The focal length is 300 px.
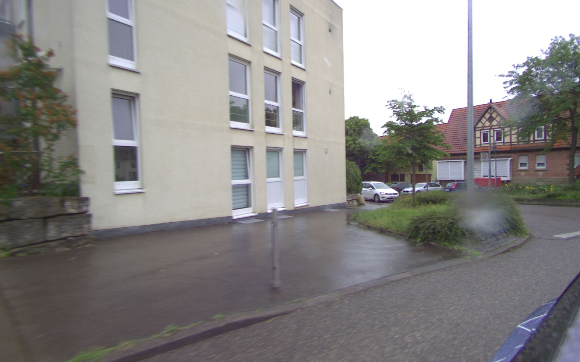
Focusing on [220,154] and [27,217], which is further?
[220,154]

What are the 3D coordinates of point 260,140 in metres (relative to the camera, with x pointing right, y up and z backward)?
(-0.89, 1.23, -10.36)

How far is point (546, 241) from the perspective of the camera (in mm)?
6726

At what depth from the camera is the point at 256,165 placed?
1023cm

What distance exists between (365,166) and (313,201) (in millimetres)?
35702

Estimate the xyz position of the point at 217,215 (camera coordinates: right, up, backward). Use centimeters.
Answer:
(-204, -107, -886)

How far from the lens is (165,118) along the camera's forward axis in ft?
24.9

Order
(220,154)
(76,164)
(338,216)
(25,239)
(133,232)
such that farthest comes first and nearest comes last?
(338,216)
(220,154)
(133,232)
(76,164)
(25,239)

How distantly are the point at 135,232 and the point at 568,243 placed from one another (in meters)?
9.58

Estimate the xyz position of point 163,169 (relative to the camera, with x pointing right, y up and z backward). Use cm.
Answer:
(-309, 19, -754)

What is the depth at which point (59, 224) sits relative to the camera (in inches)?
205

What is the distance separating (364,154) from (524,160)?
67.5ft

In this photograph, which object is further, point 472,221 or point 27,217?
point 472,221

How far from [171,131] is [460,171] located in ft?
119

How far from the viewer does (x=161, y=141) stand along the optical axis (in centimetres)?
751

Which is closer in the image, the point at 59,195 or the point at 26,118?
the point at 26,118

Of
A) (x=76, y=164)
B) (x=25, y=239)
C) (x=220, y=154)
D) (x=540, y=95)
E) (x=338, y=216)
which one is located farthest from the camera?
(x=540, y=95)

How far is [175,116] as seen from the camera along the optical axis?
7.81 m

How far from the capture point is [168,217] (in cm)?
765

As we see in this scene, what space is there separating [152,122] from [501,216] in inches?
324

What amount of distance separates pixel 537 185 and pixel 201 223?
3226cm

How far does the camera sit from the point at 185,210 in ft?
26.3

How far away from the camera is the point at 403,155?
11.0 meters
